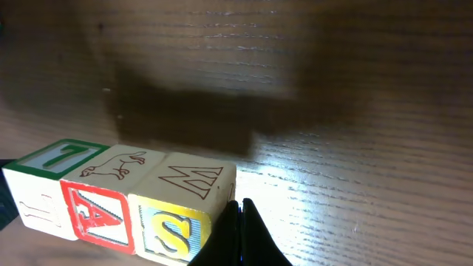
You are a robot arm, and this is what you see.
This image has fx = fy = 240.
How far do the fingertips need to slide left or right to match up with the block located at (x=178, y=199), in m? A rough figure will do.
0.02 m left to line up with the block located at (x=178, y=199).
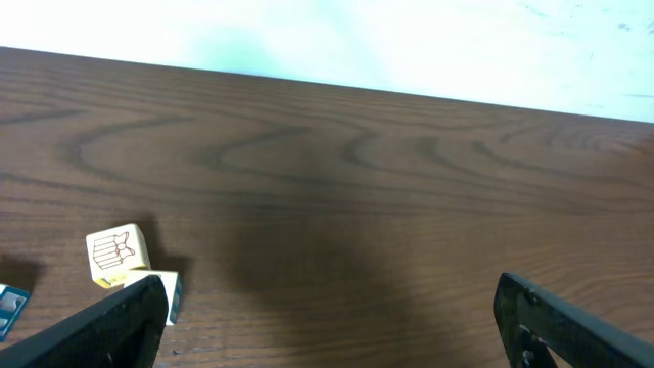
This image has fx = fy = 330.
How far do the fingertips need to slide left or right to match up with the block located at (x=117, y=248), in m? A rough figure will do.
0.14 m left to line up with the block located at (x=117, y=248).
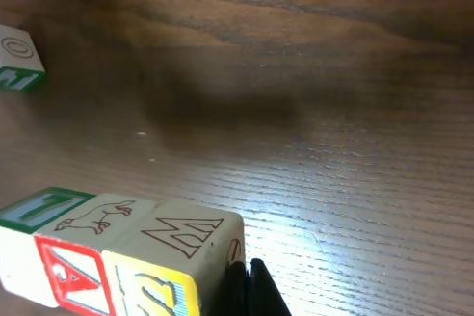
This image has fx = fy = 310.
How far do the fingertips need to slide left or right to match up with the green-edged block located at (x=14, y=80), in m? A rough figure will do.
0.15 m left to line up with the green-edged block located at (x=14, y=80).
